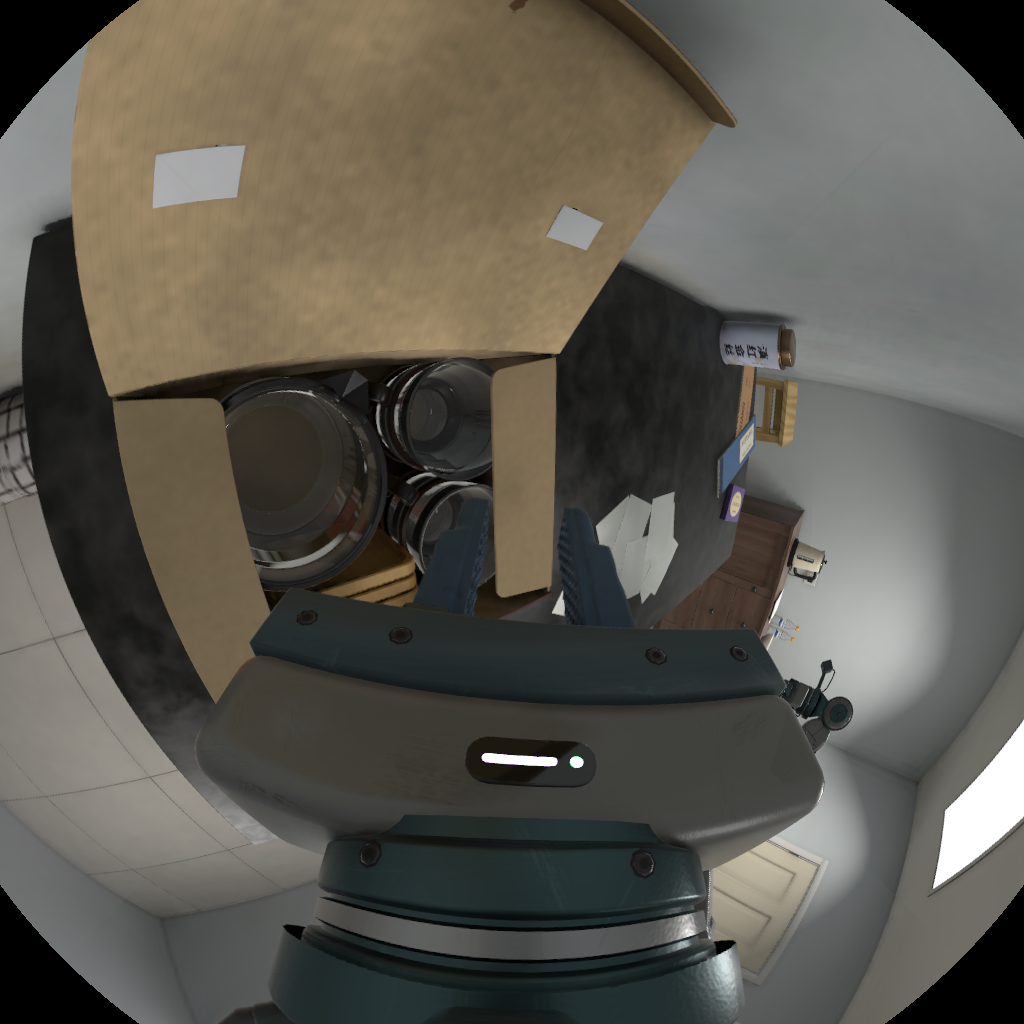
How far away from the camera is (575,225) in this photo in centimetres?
11.9

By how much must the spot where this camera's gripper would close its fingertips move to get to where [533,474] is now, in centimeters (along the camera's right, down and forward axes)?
(0.6, -2.5, 4.3)

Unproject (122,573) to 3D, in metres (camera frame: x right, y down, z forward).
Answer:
(-0.261, 0.041, 0.158)

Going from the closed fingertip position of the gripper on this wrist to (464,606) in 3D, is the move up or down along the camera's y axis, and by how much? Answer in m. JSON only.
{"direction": "down", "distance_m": 0.020}

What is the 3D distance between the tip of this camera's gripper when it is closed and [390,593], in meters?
0.09

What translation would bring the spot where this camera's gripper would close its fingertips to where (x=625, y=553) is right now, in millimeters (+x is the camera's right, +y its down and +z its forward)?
(159, 55, 370)

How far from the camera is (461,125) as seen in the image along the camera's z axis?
0.07m

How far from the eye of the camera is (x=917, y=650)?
131.3cm

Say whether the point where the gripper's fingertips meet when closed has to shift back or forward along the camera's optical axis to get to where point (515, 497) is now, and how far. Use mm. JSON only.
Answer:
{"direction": "forward", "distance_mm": 39}

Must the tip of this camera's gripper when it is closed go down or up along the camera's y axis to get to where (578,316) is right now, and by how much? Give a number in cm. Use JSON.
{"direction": "up", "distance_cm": 10.3}

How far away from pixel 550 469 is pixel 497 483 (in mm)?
38

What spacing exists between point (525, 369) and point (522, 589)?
0.412 feet

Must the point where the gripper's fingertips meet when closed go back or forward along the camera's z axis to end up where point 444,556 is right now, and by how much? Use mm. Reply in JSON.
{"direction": "back", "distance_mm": 47}

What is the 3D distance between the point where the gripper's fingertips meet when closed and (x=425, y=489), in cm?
9.4

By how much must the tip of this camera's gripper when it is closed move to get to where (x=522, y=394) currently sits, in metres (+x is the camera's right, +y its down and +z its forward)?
(0.000, -0.064, 0.023)

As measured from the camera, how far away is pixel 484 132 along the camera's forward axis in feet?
0.24

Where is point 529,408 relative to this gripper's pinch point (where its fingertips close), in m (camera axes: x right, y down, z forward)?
(0.004, -0.058, 0.028)

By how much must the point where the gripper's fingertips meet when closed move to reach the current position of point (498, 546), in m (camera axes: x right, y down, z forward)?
(-0.012, 0.014, 0.040)

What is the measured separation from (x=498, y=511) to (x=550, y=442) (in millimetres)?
49

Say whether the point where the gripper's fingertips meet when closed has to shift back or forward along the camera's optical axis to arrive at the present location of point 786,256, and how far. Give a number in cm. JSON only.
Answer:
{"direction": "forward", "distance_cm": 9.3}
